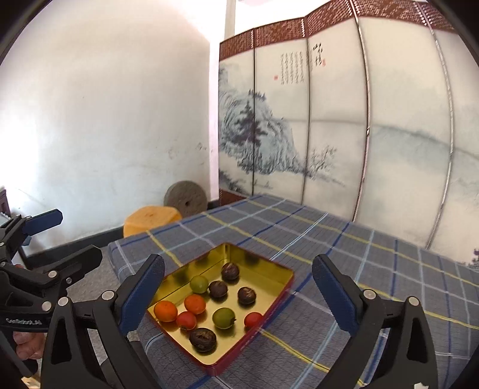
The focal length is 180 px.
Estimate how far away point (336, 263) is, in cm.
39.7
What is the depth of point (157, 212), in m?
1.029
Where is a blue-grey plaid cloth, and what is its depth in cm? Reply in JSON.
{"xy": [295, 350], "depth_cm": 20.3}
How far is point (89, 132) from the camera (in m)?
1.051
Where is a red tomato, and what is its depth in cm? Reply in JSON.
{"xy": [251, 319], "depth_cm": 23.8}
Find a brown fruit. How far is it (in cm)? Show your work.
Pixel: (247, 296)
Opposite edges: (237, 295), (256, 295)
Size in the image = 256 - 237 = 19 px
Real size ≈ 3.3 cm
Distance from the camera = focal length * real size / size in the image = 180 * 3.3 / 19 = 31.3 cm
